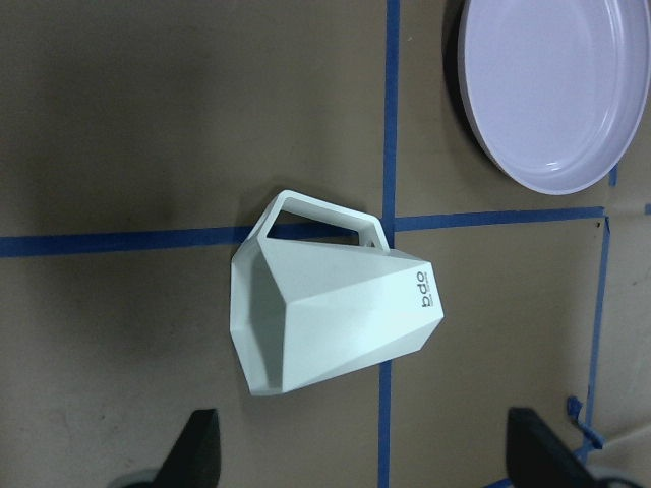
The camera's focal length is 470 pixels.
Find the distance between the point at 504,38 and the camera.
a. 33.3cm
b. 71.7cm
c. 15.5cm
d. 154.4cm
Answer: a.
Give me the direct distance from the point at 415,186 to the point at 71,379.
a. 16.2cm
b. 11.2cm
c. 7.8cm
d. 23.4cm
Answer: d.
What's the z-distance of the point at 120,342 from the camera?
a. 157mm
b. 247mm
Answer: b.
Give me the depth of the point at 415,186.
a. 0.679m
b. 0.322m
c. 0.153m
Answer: b.
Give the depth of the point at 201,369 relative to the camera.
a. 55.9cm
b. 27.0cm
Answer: b.
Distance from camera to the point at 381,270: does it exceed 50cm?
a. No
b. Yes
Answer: a.
